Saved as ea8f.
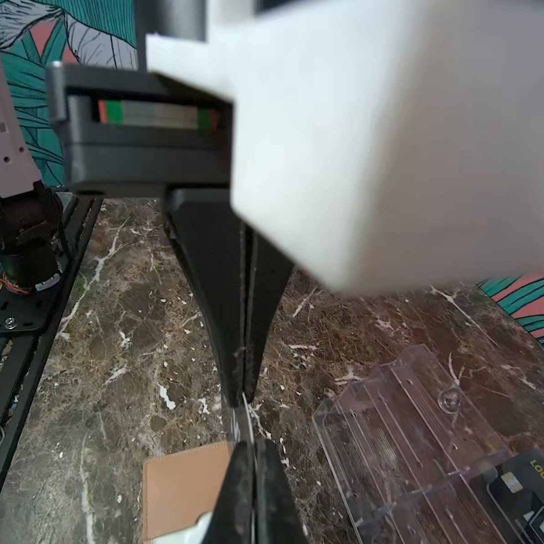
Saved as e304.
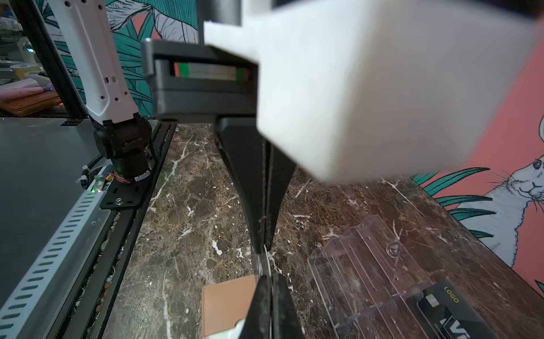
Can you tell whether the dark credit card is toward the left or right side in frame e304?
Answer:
right
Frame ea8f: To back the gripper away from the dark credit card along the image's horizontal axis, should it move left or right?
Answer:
left
